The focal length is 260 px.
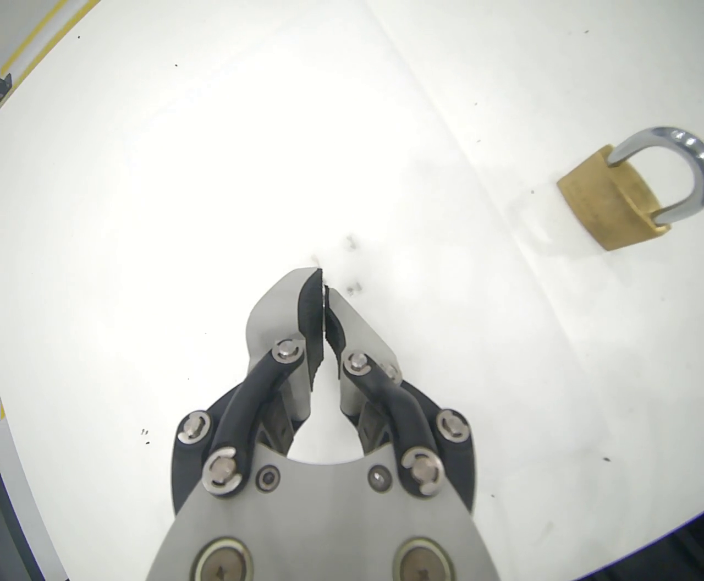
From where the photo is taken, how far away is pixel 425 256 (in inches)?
5.69

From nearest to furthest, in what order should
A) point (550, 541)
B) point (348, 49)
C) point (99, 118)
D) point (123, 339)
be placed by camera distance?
point (550, 541) < point (348, 49) < point (123, 339) < point (99, 118)

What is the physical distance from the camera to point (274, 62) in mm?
172

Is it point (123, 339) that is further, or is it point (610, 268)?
point (123, 339)

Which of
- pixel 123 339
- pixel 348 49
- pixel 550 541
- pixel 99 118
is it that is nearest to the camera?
pixel 550 541

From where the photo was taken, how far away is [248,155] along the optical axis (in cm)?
17.1

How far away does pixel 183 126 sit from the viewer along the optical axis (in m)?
0.185

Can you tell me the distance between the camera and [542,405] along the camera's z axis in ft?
0.429

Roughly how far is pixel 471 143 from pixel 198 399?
226mm

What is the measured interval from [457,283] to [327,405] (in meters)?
0.100

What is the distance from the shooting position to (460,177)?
14.4 cm

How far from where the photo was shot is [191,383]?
16.9cm

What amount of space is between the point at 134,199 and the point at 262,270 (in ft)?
0.397

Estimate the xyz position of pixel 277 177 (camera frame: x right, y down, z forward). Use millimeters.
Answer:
(-35, -73, 165)

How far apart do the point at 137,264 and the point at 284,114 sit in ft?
0.477

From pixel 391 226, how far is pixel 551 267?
8.7 cm

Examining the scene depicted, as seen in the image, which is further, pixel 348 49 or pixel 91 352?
pixel 91 352

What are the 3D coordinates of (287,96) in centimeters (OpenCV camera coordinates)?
(-3.0, -12.9, 16.8)

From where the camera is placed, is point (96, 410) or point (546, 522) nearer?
point (546, 522)

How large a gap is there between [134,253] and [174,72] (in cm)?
14.4

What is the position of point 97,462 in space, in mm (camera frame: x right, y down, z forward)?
(-179, 128, 183)

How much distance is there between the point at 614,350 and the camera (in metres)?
0.126

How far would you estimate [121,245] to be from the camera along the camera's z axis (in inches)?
7.43
